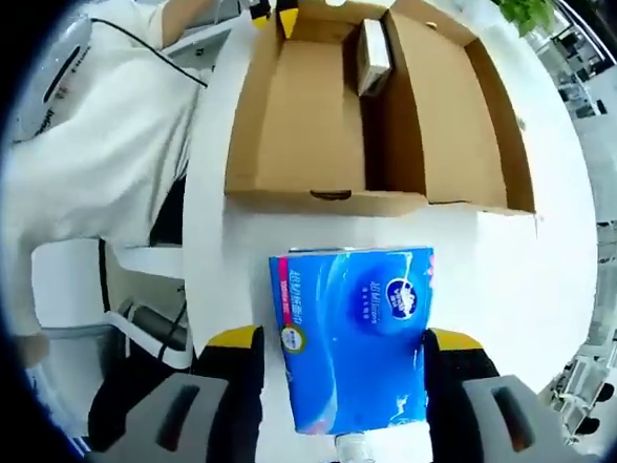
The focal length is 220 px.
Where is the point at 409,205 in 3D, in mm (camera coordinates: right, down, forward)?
(84, -22, 171)

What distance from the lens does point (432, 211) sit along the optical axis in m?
0.247

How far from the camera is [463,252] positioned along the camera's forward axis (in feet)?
0.799

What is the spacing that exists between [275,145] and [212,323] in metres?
0.224

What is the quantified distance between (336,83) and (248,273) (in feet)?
0.889

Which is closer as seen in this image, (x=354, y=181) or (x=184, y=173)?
(x=354, y=181)

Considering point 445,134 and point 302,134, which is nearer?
point 445,134

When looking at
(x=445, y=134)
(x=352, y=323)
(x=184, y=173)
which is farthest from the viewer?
(x=184, y=173)

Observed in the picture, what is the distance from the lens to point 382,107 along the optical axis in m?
0.234

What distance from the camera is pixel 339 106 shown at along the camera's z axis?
25.2cm

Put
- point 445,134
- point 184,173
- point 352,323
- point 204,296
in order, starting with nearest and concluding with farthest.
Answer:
point 352,323, point 445,134, point 204,296, point 184,173

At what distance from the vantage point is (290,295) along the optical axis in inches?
4.56

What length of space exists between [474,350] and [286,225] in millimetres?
210

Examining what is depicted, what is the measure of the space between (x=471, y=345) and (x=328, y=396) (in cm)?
8.7

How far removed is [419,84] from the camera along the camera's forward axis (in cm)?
16.2

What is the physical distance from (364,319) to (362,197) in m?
0.088

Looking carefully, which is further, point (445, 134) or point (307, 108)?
point (307, 108)

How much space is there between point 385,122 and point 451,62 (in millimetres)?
146

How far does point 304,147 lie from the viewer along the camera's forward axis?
0.246 meters

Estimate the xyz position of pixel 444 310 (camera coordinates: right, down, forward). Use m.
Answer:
(0.175, 0.105, 0.237)

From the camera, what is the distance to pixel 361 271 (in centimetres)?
11.3

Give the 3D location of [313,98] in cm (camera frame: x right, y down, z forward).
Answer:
(0.1, -17.4, 25.2)

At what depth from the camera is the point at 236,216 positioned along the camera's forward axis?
243 millimetres
